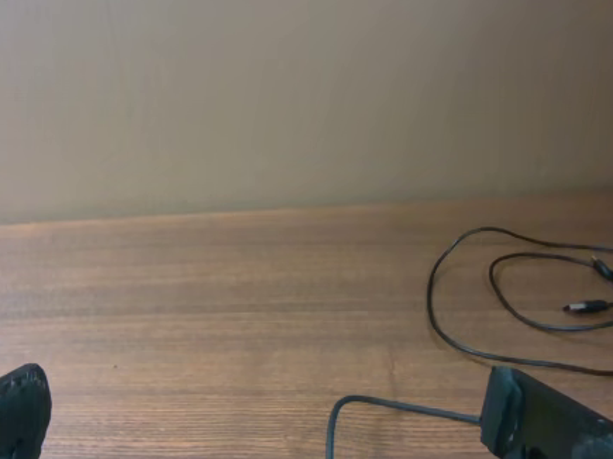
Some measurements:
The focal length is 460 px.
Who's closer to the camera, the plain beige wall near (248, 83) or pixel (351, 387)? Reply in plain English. Pixel (351, 387), I think.
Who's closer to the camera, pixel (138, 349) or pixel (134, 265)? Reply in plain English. Pixel (138, 349), I think.
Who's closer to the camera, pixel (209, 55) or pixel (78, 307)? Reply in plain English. Pixel (78, 307), I think.
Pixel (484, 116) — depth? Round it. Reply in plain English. Approximately 60 centimetres.
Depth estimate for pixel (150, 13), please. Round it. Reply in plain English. Pixel (150, 13) sits about 53 centimetres away.
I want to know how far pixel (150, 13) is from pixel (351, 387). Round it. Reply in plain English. Best guess: 48 centimetres.
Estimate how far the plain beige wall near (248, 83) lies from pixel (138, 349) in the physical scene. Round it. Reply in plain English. My estimate is 35 centimetres.
